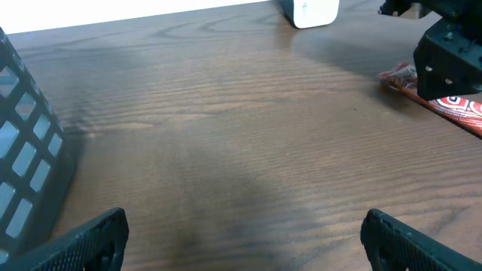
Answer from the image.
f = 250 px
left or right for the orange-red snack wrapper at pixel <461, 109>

right

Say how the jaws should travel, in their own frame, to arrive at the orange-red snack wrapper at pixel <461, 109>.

25.7 cm right, 2.5 cm down and 19.9 cm forward

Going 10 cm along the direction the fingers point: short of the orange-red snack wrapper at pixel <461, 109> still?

yes

